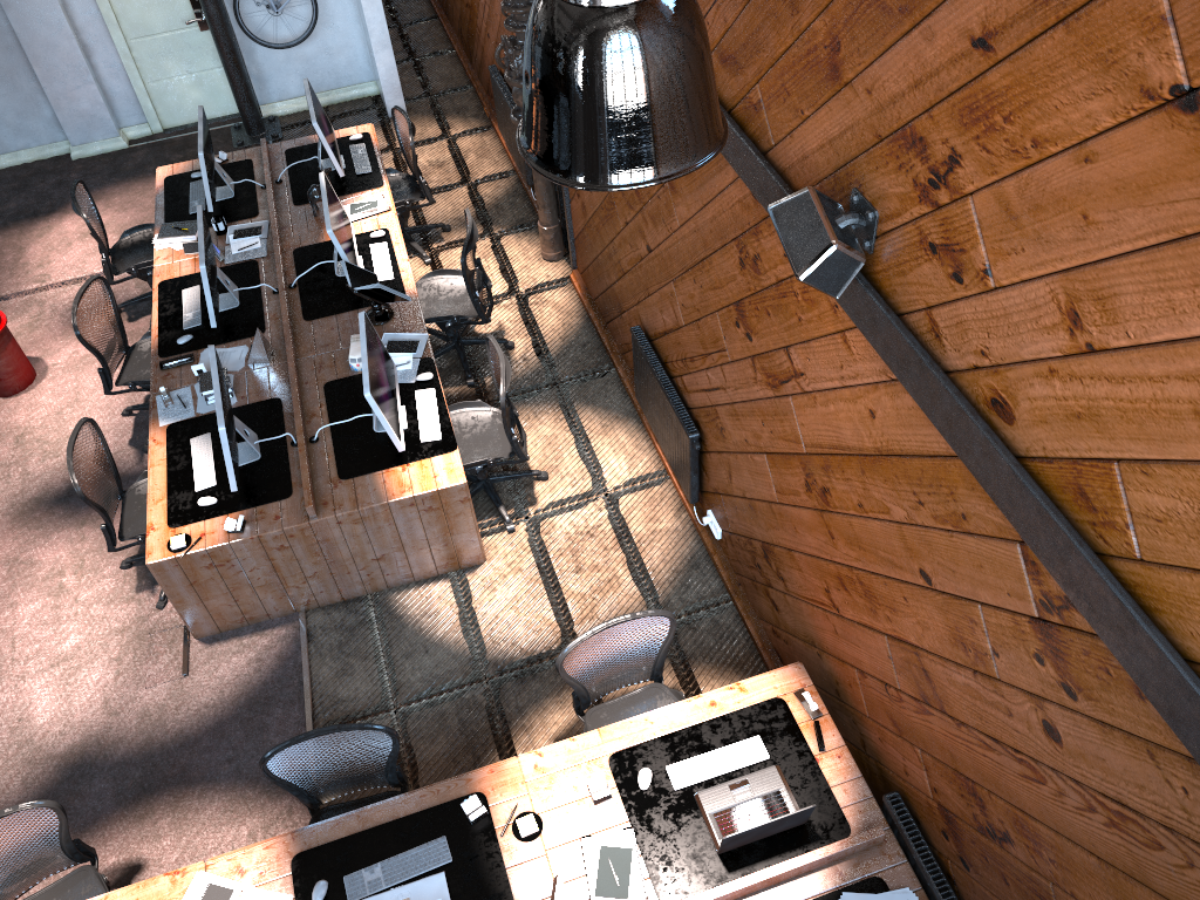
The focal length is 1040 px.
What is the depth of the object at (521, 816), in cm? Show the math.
Opposite edges: (502, 828), (542, 828)
Real size ~ 17.0 cm
Size in the image = 542 - 502 = 40 px
Depth = focal length * real size / size in the image = 1040 * 17.0 / 40 = 442.0 cm
